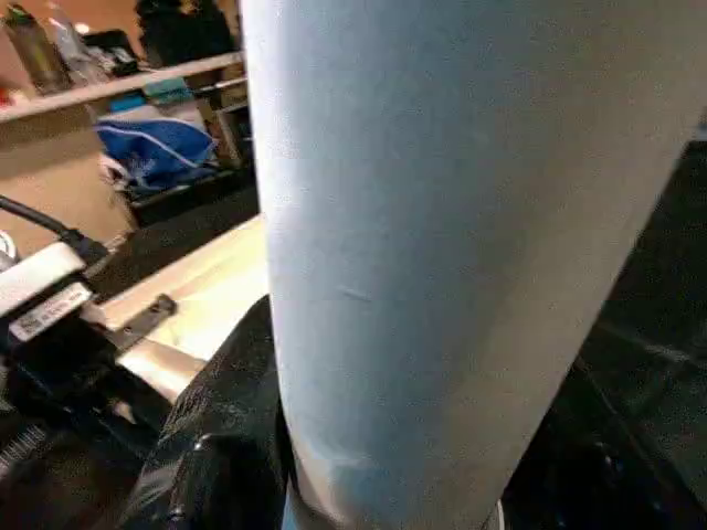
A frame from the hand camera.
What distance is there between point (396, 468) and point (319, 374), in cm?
~2.0 cm
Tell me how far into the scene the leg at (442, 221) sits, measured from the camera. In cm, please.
~4.5 cm
